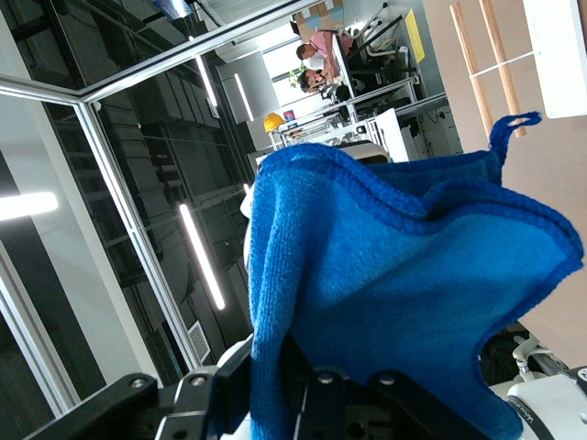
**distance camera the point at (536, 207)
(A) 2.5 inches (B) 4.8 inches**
B

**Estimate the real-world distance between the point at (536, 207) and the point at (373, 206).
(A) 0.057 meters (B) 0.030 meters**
A

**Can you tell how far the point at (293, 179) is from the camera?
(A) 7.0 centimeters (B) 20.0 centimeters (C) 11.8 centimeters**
C

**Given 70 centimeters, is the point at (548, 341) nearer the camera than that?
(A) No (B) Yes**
A

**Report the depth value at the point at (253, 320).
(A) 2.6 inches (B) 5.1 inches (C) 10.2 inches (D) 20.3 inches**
B

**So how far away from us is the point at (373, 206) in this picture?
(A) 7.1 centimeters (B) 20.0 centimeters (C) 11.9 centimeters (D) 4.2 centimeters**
C

